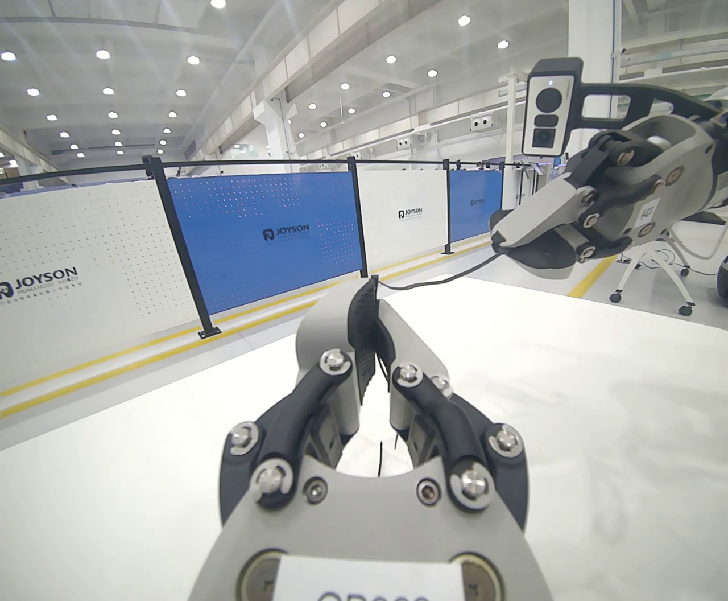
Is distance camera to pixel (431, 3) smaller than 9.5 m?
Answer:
Yes.
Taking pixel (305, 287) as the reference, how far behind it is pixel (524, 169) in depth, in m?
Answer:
Approx. 1.29 m.
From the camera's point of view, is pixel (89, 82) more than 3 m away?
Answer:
Yes.
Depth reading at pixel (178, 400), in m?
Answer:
Approx. 0.37 m.
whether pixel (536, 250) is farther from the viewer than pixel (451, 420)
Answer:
Yes.
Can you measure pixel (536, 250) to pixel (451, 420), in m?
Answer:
Approx. 0.18 m.
